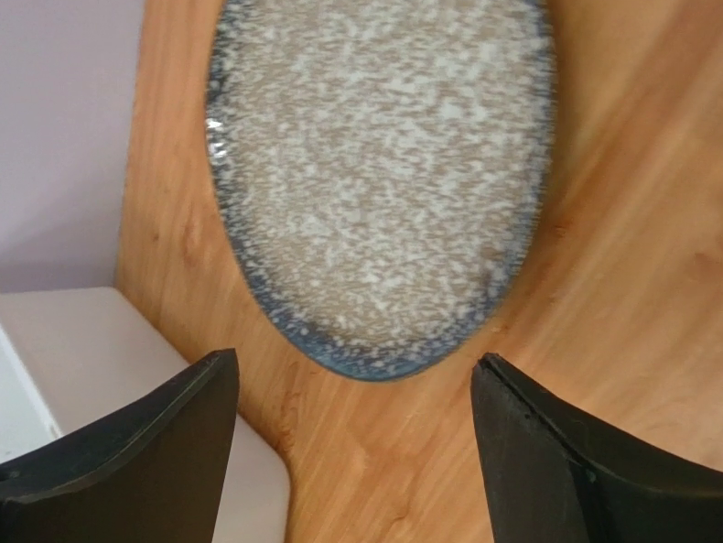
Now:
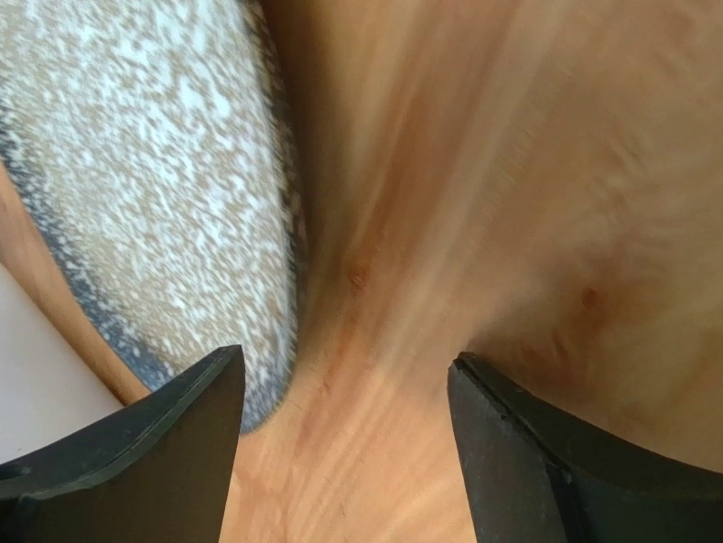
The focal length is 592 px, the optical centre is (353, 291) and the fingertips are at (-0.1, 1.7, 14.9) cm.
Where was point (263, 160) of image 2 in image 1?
[512, 143]
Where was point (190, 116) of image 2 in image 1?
[445, 124]
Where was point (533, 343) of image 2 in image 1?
[701, 248]
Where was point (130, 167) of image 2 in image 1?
[361, 170]
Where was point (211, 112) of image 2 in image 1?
[469, 118]
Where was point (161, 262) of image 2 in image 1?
[364, 245]
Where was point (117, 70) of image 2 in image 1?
[380, 98]
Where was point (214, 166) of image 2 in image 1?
[457, 157]
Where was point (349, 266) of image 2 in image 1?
[556, 220]
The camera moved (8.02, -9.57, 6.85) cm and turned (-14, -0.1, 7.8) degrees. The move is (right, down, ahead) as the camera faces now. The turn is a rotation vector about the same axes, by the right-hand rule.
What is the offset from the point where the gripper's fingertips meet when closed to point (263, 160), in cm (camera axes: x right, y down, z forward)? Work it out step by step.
Same point in image 1: (512, 143)
Lens distortion: small
Corrected for the turn = (512, 143) rotated by (14, 0.1, -7.8) degrees = (495, -48)
Parallax in x = 495 - 263 = 232 px
Pixels from centre = 495 - 353 = 142 px
Depth = (focal length * move right - pixels from centre * move ahead) / parallax = (592 * 8.02 - 142 * 6.85) / 232 = (4747.84 - 972.7) / 232 = 3775.14 / 232 = 16.3 cm
Right of the camera = (x - centre x) * depth / focal length = (263 - 353) * 16.3 / 592 = -2.5 cm
Down from the camera = (y - centre y) * depth / focal length = (160 - 291) * 16.3 / 592 = -3.6 cm
Offset = (right, down, depth) - fingertips = (-2.5, -3.6, 16.3) - (-0.1, 1.7, 14.9) = (-2.4, -5.3, 1.4) cm
Is that point where the fingertips would close? no
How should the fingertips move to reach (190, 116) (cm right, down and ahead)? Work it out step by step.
Same point in image 1: (445, 124)
Lens distortion: small
Corrected for the turn = (445, 124) rotated by (14, 0.1, -7.8) degrees = (420, -60)
Parallax in x = 420 - 190 = 230 px
Pixels from centre = 420 - 353 = 67 px
Depth = (focal length * move right - pixels from centre * move ahead) / parallax = (592 * 8.02 - 67 * 6.85) / 230 = (4747.84 - 458.95) / 230 = 4288.89 / 230 = 18.6 cm
Right of the camera = (x - centre x) * depth / focal length = (190 - 353) * 18.6 / 592 = -5.1 cm
Down from the camera = (y - centre y) * depth / focal length = (116 - 291) * 18.6 / 592 = -5.5 cm
Offset = (right, down, depth) - fingertips = (-5.1, -5.5, 18.6) - (-0.1, 1.7, 14.9) = (-5.0, -7.2, 3.7) cm
Is that point where the fingertips would close? no
